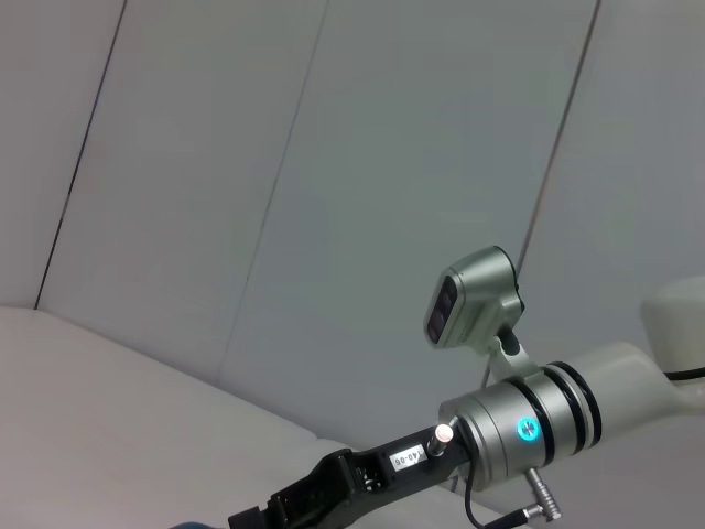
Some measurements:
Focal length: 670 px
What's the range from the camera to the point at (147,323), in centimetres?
109.7 cm

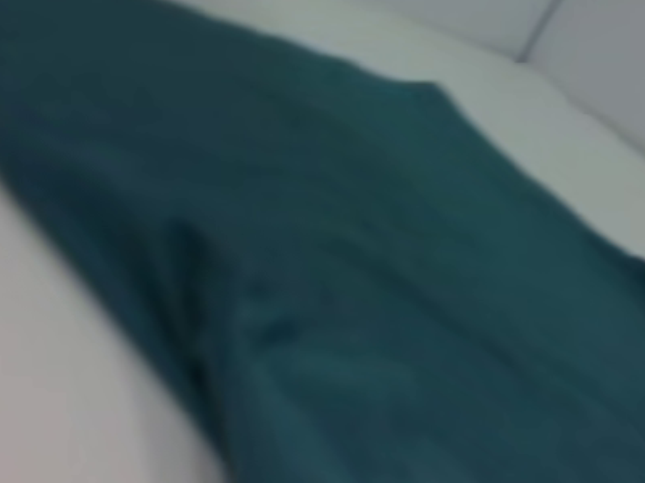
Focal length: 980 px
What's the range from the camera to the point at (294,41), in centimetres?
81.3 cm

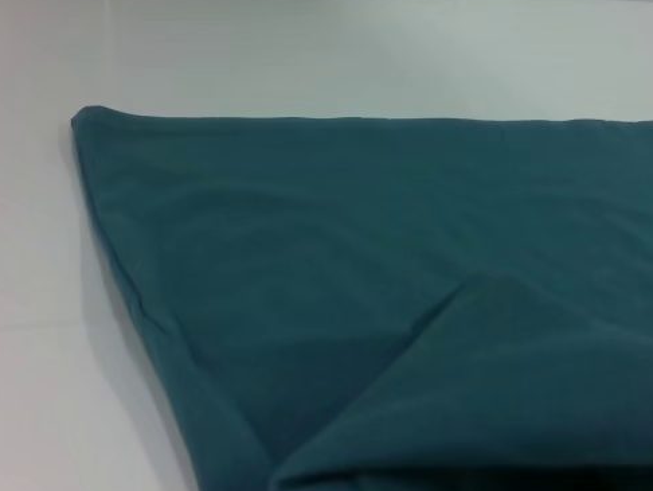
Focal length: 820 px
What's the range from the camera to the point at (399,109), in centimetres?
60.1 cm

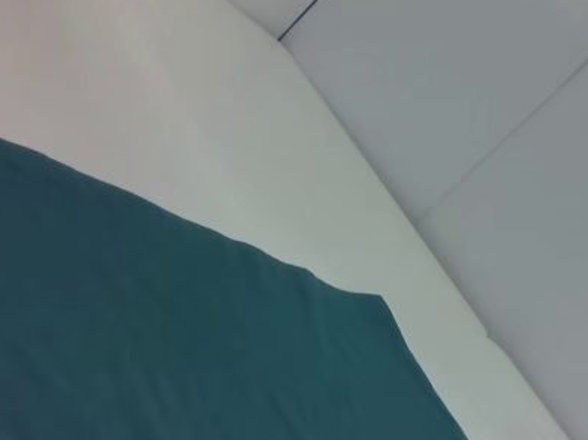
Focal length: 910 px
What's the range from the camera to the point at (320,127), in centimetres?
117.8 cm

